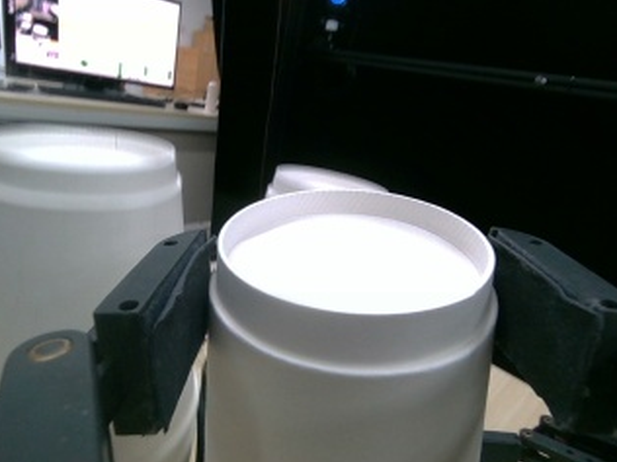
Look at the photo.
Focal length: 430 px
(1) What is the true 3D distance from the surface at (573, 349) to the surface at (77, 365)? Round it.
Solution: approximately 0.08m
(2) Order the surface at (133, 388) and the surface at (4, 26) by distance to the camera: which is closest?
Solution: the surface at (133, 388)
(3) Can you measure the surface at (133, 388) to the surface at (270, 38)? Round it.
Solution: approximately 1.51m
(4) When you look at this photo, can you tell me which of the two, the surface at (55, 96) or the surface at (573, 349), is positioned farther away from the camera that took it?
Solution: the surface at (55, 96)
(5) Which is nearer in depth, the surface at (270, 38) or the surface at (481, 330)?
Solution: the surface at (481, 330)
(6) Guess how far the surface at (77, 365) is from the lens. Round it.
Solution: approximately 0.06m
